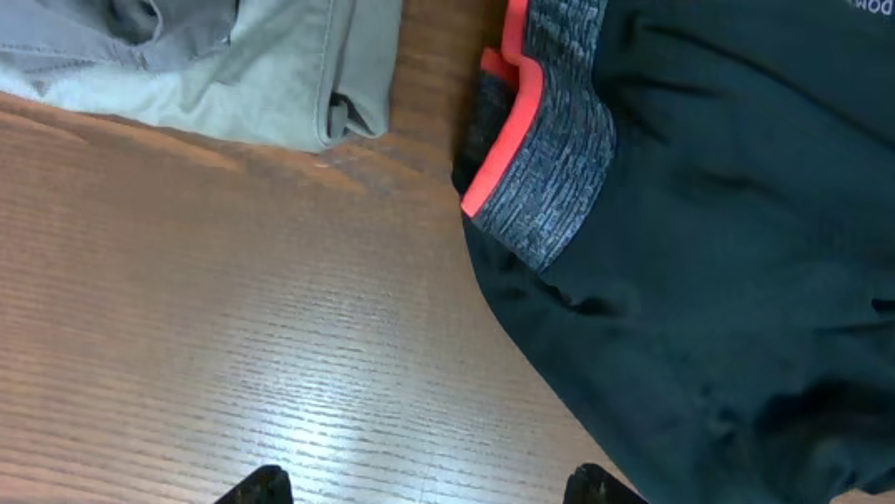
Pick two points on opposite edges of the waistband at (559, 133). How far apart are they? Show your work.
Physical size ≈ 6.6 cm
Opposite edges: (476, 115), (613, 145)
Size in the image = sqrt((613 - 476)^2 + (145 - 115)^2) = 140 px
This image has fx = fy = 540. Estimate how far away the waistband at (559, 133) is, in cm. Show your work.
Distance from the camera = focal length * physical size / size in the image = 540 * 6.6 / 140 = 25.5 cm
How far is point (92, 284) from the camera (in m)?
0.268
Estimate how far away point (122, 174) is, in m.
0.262
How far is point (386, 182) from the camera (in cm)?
27.1
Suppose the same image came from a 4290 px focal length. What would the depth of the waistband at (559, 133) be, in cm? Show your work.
Distance from the camera = focal length * physical size / size in the image = 4290 * 6.6 / 140 = 202.2 cm
